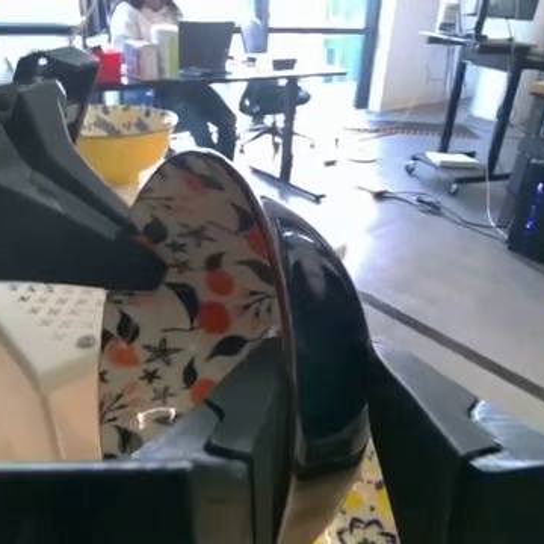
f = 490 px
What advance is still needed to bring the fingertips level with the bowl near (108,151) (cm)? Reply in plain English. Close to 32.7 cm.
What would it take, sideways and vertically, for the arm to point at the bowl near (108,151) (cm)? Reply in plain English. Translate 16.0 cm left and 0.6 cm up.
